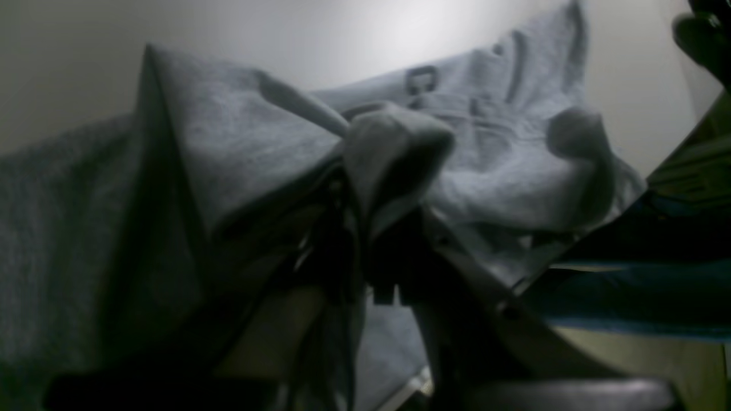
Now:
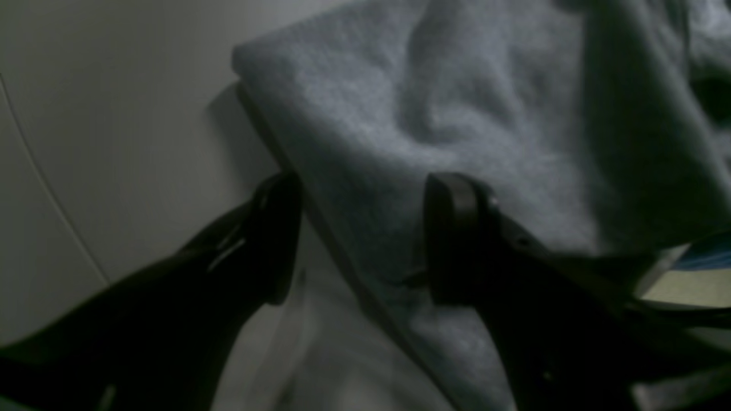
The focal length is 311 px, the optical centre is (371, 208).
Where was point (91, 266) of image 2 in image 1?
out of view
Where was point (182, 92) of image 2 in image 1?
out of view
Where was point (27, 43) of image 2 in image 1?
out of view
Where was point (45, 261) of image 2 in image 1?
out of view
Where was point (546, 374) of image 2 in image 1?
on the gripper
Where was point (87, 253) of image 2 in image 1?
out of view
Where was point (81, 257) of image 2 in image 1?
out of view
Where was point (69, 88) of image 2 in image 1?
out of view
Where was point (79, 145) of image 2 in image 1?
out of view
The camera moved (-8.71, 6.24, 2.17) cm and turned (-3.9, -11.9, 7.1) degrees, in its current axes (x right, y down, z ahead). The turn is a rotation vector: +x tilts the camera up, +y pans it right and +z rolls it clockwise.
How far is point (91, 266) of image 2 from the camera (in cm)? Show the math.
In image 1: out of view, so can't triangulate
Estimated depth ≈ 12.7 cm
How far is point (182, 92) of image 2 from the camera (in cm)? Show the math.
In image 1: out of view, so can't triangulate
Estimated depth ≈ 14.0 cm
